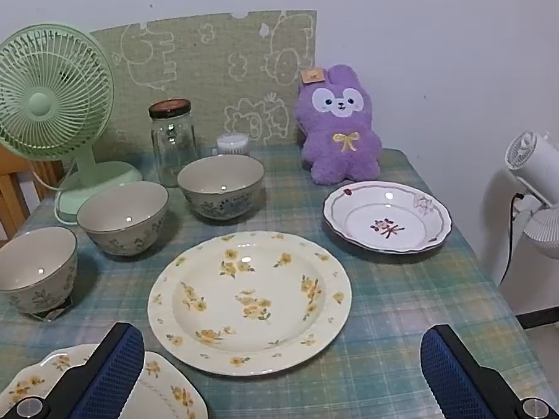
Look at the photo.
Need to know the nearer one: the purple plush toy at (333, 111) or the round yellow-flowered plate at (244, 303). The round yellow-flowered plate.
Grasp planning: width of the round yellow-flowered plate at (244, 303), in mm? Roughly 203 millimetres.
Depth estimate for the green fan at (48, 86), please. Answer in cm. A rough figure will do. Roughly 43 centimetres.
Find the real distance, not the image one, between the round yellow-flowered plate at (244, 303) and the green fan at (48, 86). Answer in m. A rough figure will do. Roughly 0.39 metres.
